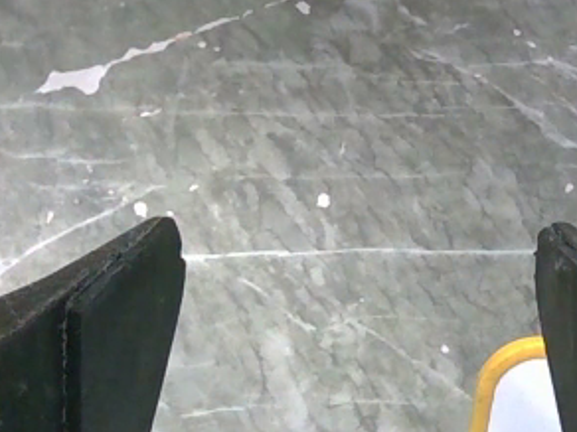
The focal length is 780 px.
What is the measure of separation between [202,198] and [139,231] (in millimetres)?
278

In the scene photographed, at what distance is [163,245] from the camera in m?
0.140

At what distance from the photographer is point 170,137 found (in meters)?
0.425

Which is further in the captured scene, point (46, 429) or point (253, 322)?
point (253, 322)

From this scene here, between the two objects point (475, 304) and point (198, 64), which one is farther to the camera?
point (198, 64)

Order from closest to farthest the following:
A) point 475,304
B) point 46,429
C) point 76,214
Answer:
1. point 46,429
2. point 475,304
3. point 76,214

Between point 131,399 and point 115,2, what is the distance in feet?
1.175

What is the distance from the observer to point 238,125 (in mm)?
423

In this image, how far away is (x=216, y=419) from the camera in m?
0.394

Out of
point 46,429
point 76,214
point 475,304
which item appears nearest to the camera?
point 46,429

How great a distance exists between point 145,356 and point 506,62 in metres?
0.338

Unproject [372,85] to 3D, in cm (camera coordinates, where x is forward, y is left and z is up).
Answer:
(42.2, -4.6, 7.2)

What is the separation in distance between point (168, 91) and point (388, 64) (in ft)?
0.396

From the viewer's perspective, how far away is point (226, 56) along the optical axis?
43.2 centimetres

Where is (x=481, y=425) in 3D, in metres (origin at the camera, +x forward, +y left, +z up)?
(0.265, -0.066, -0.071)

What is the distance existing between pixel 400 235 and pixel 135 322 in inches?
11.43

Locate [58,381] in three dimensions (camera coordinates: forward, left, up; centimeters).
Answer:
(9.7, 2.7, -1.9)

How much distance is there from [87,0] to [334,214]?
186 mm

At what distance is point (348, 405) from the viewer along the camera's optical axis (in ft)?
1.280

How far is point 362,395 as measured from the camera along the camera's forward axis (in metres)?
0.390

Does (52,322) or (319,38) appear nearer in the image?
(52,322)

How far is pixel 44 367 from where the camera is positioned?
9.3cm

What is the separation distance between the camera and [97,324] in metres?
0.109
